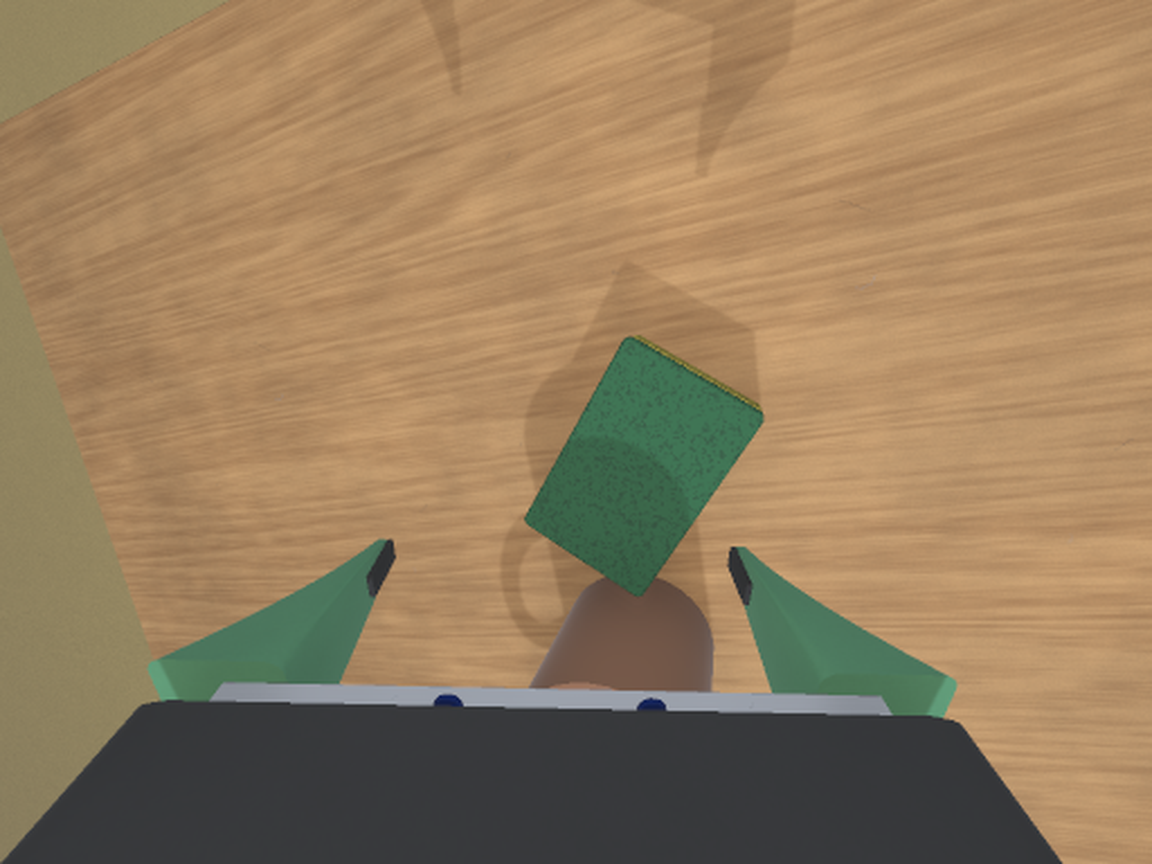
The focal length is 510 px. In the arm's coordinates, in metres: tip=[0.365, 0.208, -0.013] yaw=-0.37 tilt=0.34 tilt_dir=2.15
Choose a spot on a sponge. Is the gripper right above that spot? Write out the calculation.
Sponge: at (642, 462)
Spot straight below the gripper: (620, 470)
Error right in the image: about 0.009 m
Error up in the image: about 0.005 m
Image right, in the arm's axes = (cos(yaw), sin(yaw)) = (cos(-0.37), sin(-0.37)) = (0.932, -0.362)
Image up, in the arm's axes = (-sin(yaw), cos(yaw)) = (0.362, 0.932)
Move = error right * image right + error up * image up = 0.009 * (0.932, -0.362) + 0.005 * (0.362, 0.932) = (0.010, 0.001) m
New position = tip + move = (0.365, 0.208) + (0.010, 0.001) = (0.375, 0.209) m
Distance to move = sqrt(0.010^2 + 0.001^2) = 0.010 m
Lined up (within 0.02 m)? 0.010 < 0.02, so yes
